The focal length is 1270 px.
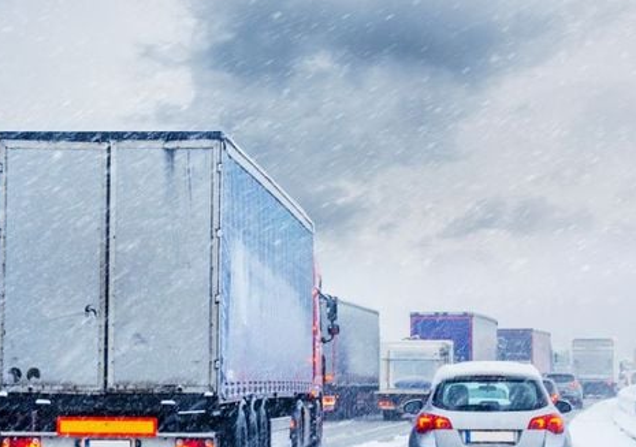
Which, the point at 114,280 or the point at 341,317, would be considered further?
the point at 341,317

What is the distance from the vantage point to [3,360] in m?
14.1

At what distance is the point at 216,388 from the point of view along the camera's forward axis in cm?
1412

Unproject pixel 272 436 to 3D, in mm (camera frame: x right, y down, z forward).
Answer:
(-642, 3041, 18002)

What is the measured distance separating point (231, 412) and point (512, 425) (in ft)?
12.1

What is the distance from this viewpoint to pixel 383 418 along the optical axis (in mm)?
46922

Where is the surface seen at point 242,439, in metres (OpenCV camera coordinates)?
(-0.92, 2.65, 15.46)

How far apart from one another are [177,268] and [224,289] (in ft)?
2.01

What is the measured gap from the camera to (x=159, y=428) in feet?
46.5

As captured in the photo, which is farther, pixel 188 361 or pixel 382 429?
pixel 382 429

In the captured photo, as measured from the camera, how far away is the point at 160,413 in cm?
1419

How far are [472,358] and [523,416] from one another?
4118 centimetres

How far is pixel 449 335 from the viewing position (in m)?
52.8

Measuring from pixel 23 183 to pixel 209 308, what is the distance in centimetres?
250

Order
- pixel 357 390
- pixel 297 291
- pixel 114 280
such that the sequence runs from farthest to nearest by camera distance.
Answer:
pixel 357 390, pixel 297 291, pixel 114 280

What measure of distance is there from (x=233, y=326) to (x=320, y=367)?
905 centimetres

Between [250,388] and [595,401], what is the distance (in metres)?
61.4

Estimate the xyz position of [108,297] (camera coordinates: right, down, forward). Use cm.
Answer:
(-233, 82, 1410)

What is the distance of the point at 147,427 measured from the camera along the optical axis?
1414 centimetres

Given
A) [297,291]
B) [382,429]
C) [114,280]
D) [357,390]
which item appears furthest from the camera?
[357,390]

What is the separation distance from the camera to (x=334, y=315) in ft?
79.3

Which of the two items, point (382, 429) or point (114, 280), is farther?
point (382, 429)

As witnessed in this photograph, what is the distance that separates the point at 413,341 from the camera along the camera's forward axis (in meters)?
50.0
